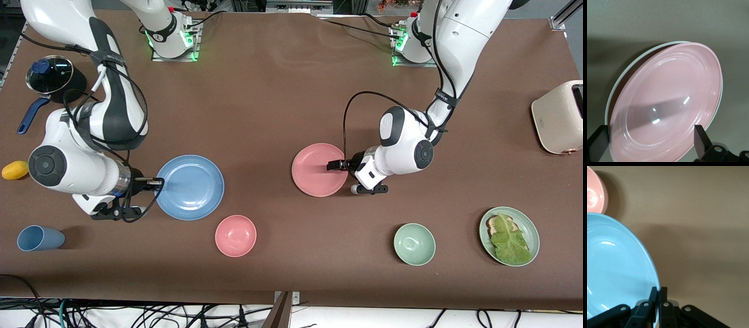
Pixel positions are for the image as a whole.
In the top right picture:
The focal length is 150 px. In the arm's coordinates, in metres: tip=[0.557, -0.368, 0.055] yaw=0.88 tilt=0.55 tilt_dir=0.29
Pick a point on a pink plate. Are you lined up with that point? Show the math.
Pink plate: pixel (667, 104)
Spot straight below the gripper: (639, 109)
Error right in the image ≈ 0.043 m
Error up in the image ≈ -0.006 m, ignoring height (the point only appears above the landing spot because of the viewpoint)
Image right, in the arm's axes = (cos(yaw), sin(yaw)) = (cos(0.88), sin(0.88)) = (0.637, 0.771)
Image up, in the arm's axes = (-sin(yaw), cos(yaw)) = (-0.771, 0.637)
Move = error right × image right + error up × image up = 0.043 × (0.637, 0.771) + (-0.006) × (-0.771, 0.637) = (0.032, 0.029) m
Goal = tip + move = (0.557, -0.368) + (0.032, 0.029) = (0.589, -0.339) m
Distance to move = √(0.032² + 0.029²) = 0.043 m
Lined up (within 0.02 m)? 0.043 ≥ 0.02, so no
